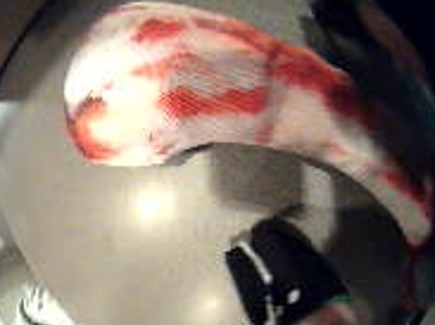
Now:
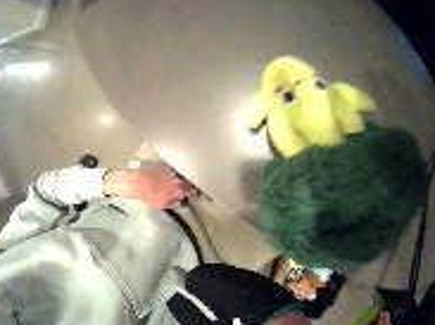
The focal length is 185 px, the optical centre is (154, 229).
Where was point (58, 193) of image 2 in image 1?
[43, 318]
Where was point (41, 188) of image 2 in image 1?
[29, 311]
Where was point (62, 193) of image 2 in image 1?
[47, 319]
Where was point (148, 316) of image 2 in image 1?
out of view
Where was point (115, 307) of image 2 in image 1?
out of view
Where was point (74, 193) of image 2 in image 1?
out of view
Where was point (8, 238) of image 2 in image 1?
out of view
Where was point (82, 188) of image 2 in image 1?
out of view
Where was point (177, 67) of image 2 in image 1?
out of view
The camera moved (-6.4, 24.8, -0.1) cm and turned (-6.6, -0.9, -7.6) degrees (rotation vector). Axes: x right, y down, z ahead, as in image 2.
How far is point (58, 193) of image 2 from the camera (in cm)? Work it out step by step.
Match in image 1: (43, 318)
Lens distortion: too large to triangulate
Depth by eye ≈ 43.7 cm
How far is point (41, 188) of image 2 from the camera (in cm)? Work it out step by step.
Match in image 1: (29, 311)
Lens distortion: too large to triangulate
Depth by eye ≈ 45.2 cm
